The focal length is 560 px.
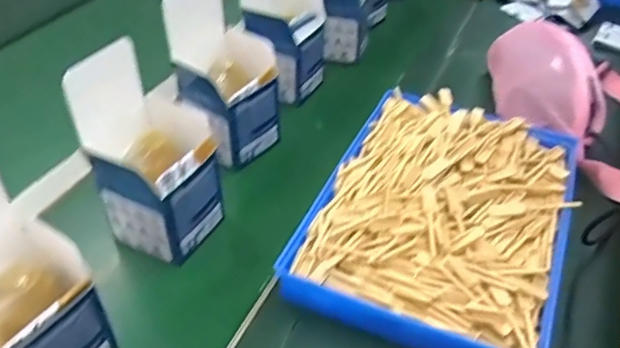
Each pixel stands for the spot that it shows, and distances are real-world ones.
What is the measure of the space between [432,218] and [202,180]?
0.726 feet

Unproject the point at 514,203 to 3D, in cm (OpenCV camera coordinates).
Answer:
(20.4, 3.0, 55.5)

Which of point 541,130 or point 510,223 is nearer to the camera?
point 510,223

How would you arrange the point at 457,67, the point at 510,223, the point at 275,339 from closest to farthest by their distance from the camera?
the point at 275,339 → the point at 510,223 → the point at 457,67

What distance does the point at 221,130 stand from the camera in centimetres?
63.1

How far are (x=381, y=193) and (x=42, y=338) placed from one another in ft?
1.00

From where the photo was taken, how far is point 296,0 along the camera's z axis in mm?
756

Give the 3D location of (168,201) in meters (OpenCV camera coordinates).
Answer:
(-0.123, 0.024, 0.498)

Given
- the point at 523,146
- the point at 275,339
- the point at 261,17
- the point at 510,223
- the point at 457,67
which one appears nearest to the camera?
the point at 275,339

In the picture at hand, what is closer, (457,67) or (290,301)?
(290,301)

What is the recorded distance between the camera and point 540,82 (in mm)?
721

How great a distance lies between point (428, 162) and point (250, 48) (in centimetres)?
23.5

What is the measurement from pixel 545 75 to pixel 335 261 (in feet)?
1.35

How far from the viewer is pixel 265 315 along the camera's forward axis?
47.0 centimetres

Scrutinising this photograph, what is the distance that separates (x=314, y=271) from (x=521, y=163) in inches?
10.40

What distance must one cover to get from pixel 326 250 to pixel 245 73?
25.1 centimetres

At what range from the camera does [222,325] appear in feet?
1.98

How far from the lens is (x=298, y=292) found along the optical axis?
48.2cm

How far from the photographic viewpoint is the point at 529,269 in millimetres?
490

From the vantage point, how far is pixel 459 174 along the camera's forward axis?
1.908 ft

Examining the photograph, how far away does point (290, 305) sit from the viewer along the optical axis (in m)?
0.48

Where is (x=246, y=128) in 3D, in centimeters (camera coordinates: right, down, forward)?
(-7.0, -5.1, 63.4)

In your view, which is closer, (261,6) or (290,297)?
(290,297)
